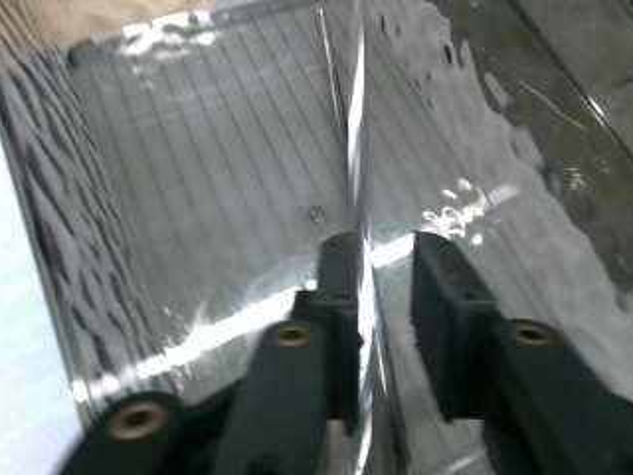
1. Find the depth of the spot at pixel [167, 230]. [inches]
Roughly 7.2 in.
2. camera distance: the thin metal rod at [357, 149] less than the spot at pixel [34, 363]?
no
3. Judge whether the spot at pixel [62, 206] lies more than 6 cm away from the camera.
yes
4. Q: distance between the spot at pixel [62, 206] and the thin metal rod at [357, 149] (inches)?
It comes to 4.7 in.
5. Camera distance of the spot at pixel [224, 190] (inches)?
Close to 7.5 in.
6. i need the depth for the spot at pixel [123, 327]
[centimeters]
13.1 cm, roughly.
